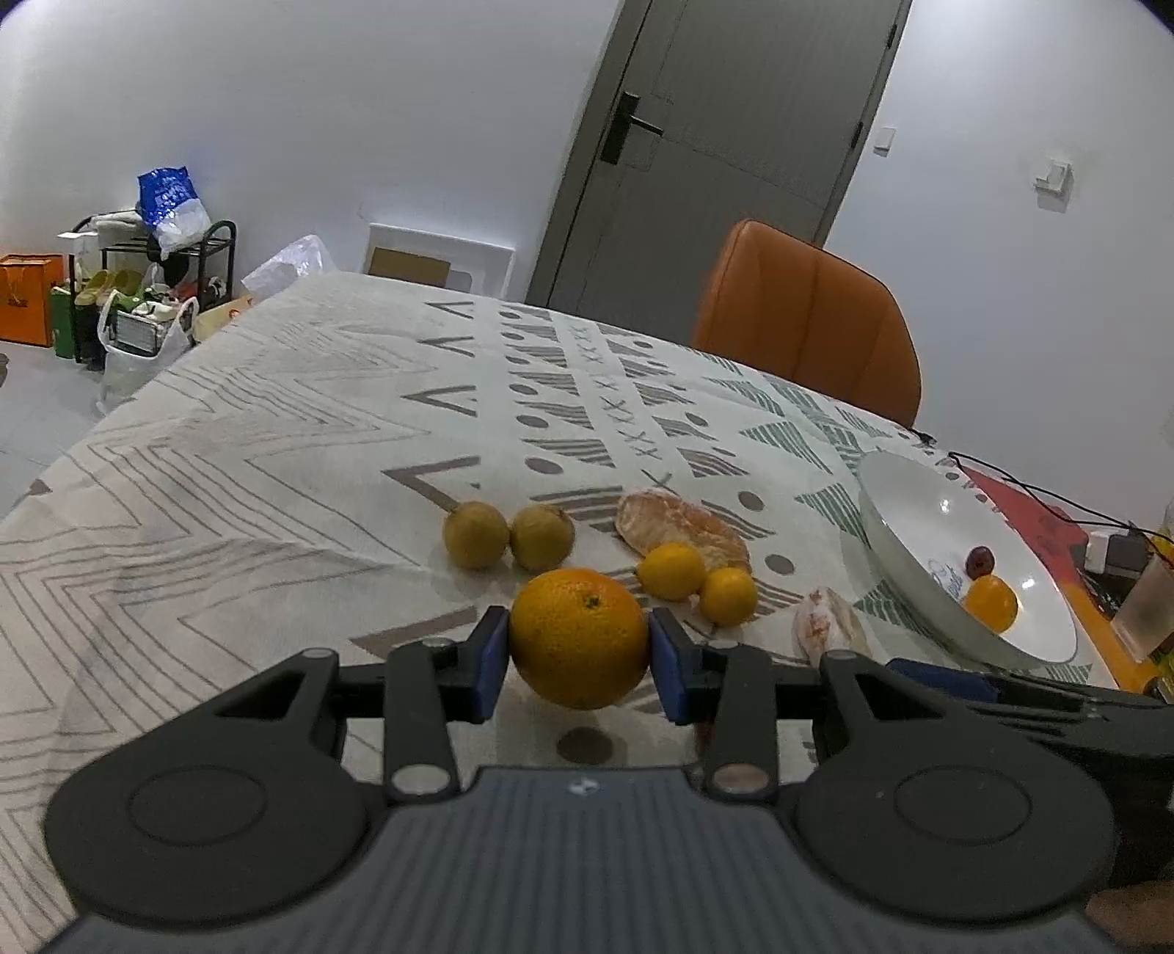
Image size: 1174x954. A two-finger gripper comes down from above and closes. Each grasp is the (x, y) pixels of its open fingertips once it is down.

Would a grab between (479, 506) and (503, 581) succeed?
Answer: Yes

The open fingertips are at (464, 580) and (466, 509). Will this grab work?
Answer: Yes

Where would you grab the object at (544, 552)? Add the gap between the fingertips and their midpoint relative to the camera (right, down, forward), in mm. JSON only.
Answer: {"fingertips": [[413, 526], [597, 552]], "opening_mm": 75, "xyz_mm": [-30, 20, 214]}

